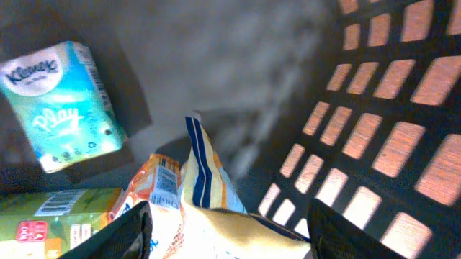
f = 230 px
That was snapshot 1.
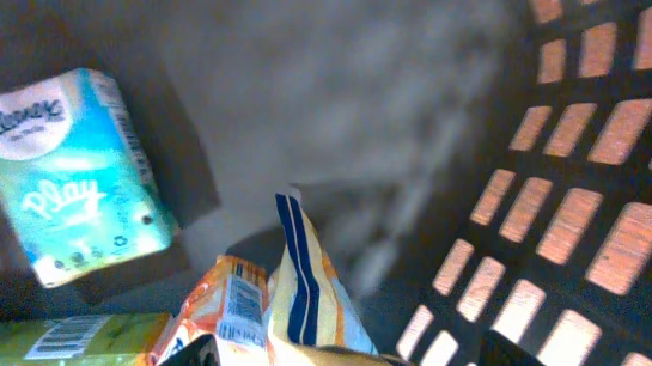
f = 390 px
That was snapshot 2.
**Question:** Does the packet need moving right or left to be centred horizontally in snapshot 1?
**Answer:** right

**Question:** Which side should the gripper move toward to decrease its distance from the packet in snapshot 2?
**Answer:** left

